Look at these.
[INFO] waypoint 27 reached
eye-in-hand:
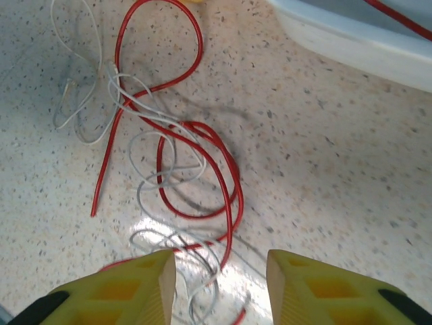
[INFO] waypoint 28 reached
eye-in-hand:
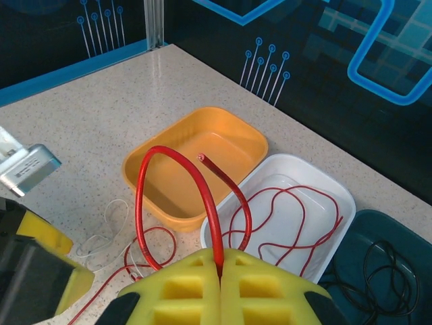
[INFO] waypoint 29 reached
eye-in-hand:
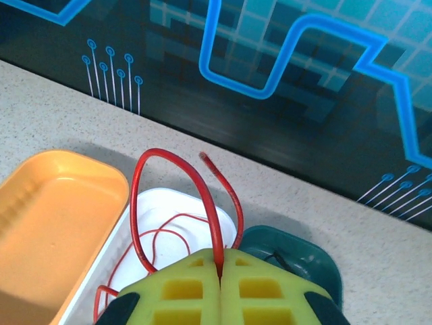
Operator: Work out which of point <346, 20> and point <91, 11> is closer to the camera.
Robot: Point <346, 20>, I think.
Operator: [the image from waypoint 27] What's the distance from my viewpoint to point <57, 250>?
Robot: Roughly 22.0 centimetres from the viewpoint.
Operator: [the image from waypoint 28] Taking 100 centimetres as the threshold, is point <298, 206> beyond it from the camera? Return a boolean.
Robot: false
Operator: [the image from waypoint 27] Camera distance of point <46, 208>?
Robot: Estimated at 22.3 centimetres.
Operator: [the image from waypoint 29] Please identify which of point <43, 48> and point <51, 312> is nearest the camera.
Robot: point <51, 312>
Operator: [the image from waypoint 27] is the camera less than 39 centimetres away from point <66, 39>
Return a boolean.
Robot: true
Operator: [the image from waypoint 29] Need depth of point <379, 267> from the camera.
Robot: It's 47.2 centimetres away.
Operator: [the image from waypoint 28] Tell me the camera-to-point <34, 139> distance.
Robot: It's roughly 49.0 centimetres from the lens.
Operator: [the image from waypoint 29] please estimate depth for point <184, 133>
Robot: Looks like 56.0 centimetres.
